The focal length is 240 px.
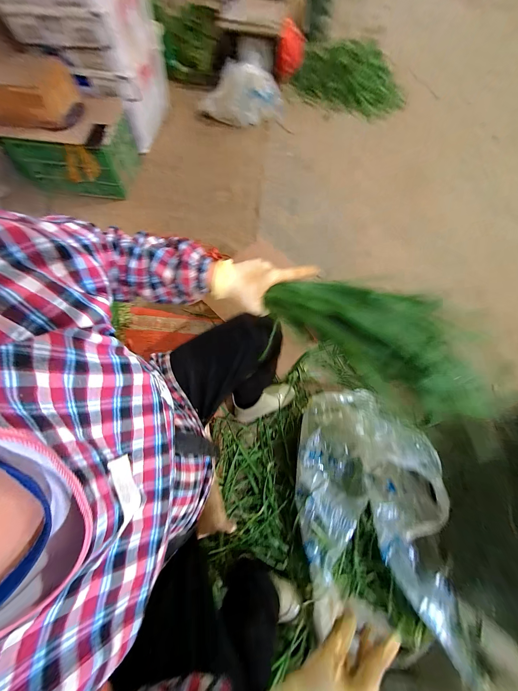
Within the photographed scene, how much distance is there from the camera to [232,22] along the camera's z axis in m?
1.54

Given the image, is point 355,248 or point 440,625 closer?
point 440,625

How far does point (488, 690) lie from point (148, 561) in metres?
0.89

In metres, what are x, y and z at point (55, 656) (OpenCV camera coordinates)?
(-0.142, 0.217, 0.165)

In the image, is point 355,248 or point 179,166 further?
point 179,166

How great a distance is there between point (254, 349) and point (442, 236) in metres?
1.57

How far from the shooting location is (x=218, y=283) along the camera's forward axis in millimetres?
366

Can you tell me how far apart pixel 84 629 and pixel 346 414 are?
0.67 m

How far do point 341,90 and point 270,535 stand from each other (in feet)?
9.08

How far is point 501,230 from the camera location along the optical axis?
1380mm

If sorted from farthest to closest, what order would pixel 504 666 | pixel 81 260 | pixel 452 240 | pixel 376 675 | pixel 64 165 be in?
pixel 452 240 → pixel 64 165 → pixel 504 666 → pixel 376 675 → pixel 81 260

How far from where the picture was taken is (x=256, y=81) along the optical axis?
1504 mm

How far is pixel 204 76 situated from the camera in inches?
70.72

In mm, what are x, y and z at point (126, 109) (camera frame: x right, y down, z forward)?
(-681, -1215, 1210)

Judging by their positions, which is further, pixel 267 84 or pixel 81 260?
pixel 267 84

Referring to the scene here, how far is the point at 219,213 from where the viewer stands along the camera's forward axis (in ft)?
4.36

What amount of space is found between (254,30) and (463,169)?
5.256 ft

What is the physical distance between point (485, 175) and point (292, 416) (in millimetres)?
1955

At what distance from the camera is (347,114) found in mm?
1733

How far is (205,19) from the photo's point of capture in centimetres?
166.2

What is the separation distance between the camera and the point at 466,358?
0.32 metres

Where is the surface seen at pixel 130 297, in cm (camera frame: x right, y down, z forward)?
(-21.1, -7.9, 38.6)

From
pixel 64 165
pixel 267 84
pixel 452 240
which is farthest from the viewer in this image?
pixel 267 84
